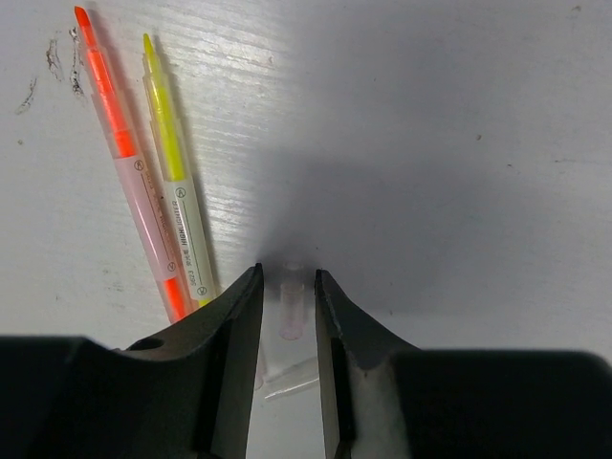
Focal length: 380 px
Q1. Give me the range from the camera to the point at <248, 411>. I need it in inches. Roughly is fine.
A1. The point at <248, 411> sits about 4 inches away.

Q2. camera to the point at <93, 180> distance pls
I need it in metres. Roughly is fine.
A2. Roughly 0.14 metres from the viewpoint.

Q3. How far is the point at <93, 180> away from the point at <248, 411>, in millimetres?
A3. About 99 millimetres.

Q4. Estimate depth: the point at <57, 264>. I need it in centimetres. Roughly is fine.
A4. 15 centimetres.

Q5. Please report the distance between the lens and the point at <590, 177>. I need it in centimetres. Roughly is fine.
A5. Approximately 13 centimetres.

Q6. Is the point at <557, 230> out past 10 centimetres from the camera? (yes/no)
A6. Yes

